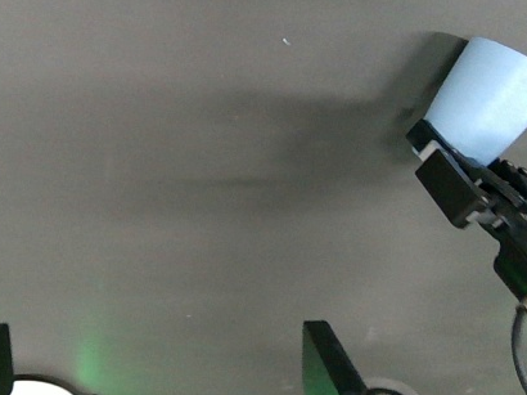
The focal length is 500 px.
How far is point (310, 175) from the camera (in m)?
0.491
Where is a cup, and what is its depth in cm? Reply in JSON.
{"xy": [490, 99], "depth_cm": 38.7}
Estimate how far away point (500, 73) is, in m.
0.380
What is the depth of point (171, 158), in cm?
45.8
